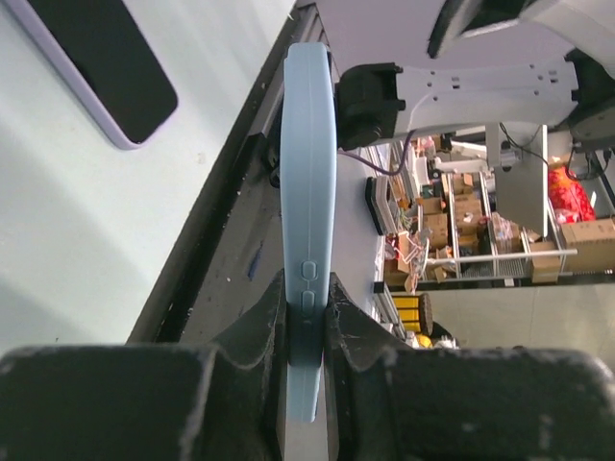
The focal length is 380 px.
**The blue case is how far from the camera? Roughly is fine. Write numbers in words.**
eight centimetres

**The phone is how far from the camera? Roughly is fine. Write numbers in words.**
twenty-three centimetres

**In the actual world, the blue case seen at [308, 143] is how far from the phone seen at [90, 38]? Roughly is fine. Write numbers in words.**
twenty-three centimetres

**The length of the blue case is what? Roughly is fine. Write numbers in words.**
twelve centimetres

